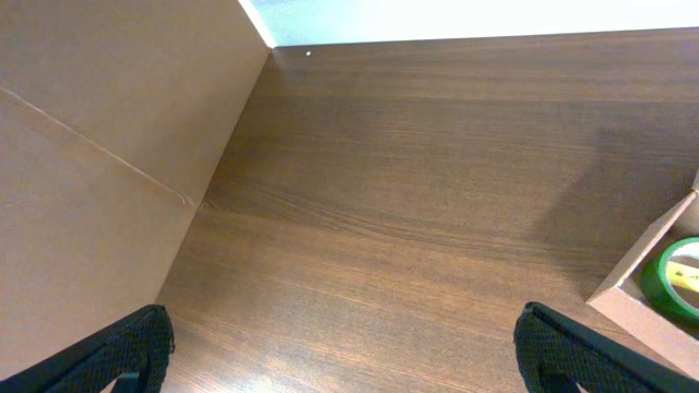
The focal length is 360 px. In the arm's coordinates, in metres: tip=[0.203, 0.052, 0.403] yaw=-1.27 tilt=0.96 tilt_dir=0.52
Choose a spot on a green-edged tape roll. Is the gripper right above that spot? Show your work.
Green-edged tape roll: at (668, 301)
Where the gripper would land: (446, 367)
Gap right in the image ~ 0.241 m
Gap up in the image ~ 0.060 m
Image right, in the arm's axes = (cos(yaw), sin(yaw)) = (cos(-1.27), sin(-1.27)) = (0.296, -0.955)
Image up, in the arm's axes = (-sin(yaw), cos(yaw)) = (0.955, 0.296)
Move = gap right * image right + gap up * image up = 0.241 * (0.296, -0.955) + 0.060 * (0.955, 0.296) = (0.129, -0.212) m
Goal = tip + move = (0.203, 0.052) + (0.129, -0.212) = (0.332, -0.160) m
Distance to move = sqrt(0.129**2 + (-0.212)**2) = 0.248 m
Lined up (within 0.02 m)? 0.248 >= 0.02, so no
